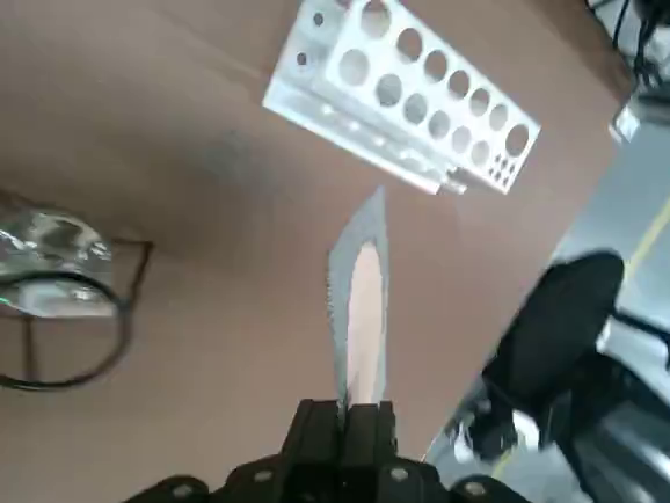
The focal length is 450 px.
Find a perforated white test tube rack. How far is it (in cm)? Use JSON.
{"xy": [364, 75], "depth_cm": 31.1}
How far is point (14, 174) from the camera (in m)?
0.314
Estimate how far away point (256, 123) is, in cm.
38.3
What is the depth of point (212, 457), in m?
0.528
